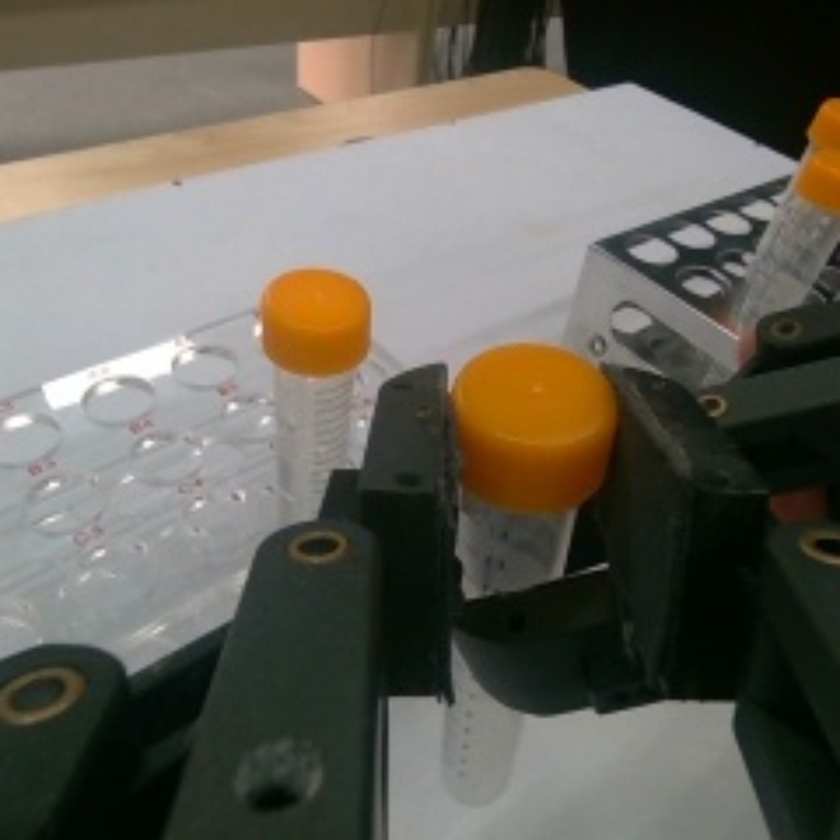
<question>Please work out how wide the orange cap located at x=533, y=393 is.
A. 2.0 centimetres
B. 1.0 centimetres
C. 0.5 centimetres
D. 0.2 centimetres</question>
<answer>A</answer>
